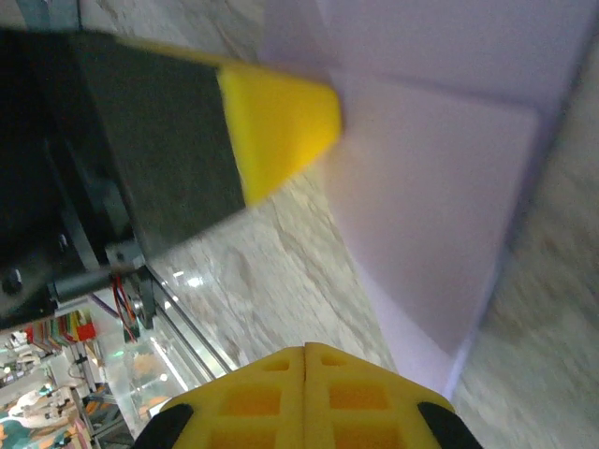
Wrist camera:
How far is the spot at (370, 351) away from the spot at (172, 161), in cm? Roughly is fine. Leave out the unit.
9

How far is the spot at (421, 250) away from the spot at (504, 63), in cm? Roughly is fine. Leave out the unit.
5

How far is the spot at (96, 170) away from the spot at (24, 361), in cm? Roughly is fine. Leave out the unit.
131

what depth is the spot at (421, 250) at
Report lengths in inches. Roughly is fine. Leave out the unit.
4

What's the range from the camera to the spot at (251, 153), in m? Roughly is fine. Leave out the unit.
0.09

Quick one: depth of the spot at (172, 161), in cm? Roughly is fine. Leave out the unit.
9

